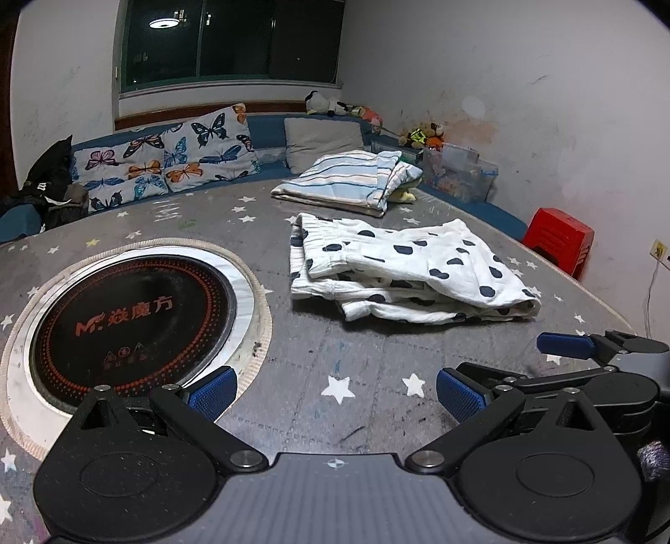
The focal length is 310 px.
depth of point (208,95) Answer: Around 200.1 centimeters.
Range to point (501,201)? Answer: Estimated at 172.5 centimeters.
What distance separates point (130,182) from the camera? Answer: 136.5 centimeters or so.
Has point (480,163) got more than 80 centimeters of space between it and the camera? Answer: Yes.
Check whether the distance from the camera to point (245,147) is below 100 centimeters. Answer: No.
